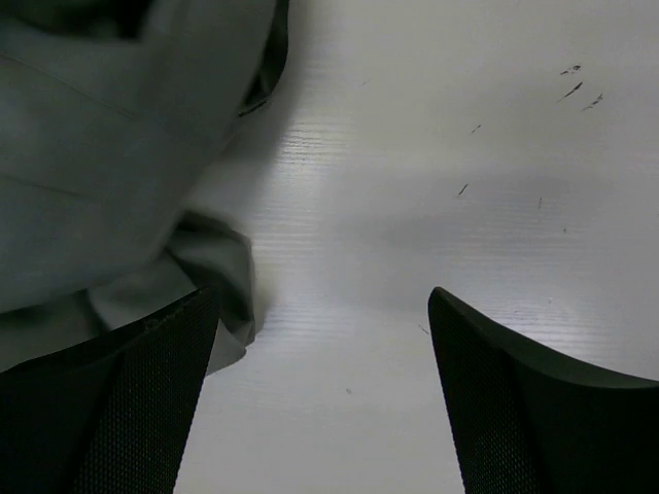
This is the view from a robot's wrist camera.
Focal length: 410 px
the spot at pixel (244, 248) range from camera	27 centimeters
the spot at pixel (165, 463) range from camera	10 centimeters
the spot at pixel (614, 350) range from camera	26 centimeters
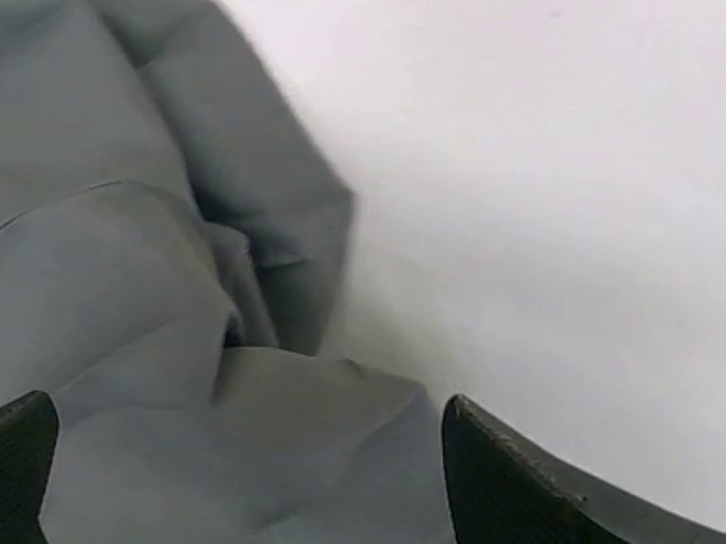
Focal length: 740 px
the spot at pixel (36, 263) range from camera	24 centimeters
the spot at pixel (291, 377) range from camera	27 centimeters
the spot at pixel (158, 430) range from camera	26 centimeters
